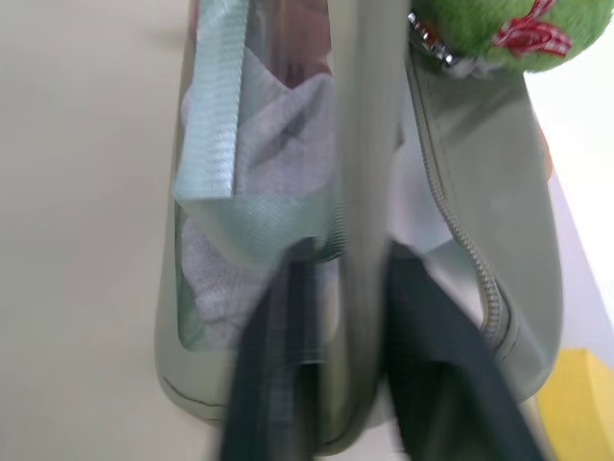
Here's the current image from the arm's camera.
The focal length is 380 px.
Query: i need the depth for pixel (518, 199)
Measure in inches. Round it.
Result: 5in
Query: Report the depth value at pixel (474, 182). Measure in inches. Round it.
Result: 5in
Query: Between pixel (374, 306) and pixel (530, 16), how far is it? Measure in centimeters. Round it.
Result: 11cm
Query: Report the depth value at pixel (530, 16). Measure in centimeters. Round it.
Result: 12cm
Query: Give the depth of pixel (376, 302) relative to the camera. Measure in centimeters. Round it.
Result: 7cm
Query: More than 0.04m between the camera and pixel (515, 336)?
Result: yes
